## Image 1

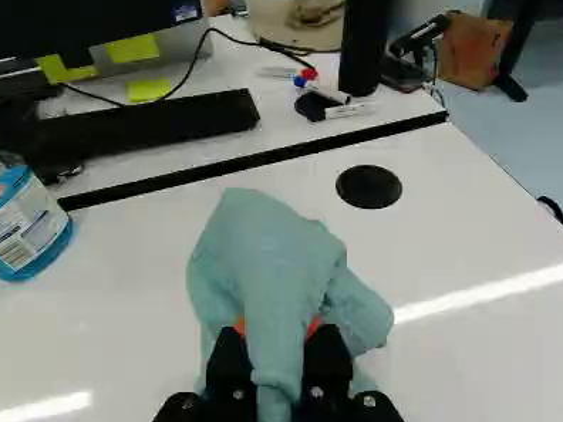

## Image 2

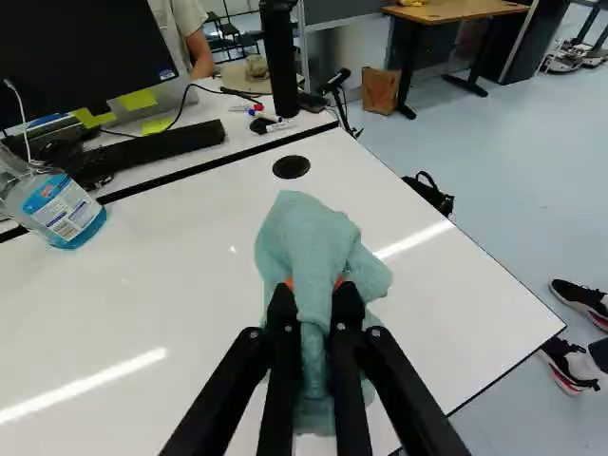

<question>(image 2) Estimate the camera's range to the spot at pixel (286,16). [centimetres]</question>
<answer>The depth is 50.7 centimetres.</answer>
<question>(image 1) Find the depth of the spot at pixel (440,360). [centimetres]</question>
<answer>About 31.0 centimetres from the camera.</answer>
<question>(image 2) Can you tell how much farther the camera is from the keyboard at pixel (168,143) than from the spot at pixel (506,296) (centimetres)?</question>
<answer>About 27.2 centimetres.</answer>
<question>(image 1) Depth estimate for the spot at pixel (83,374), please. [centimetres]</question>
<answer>31.8 centimetres from the camera.</answer>
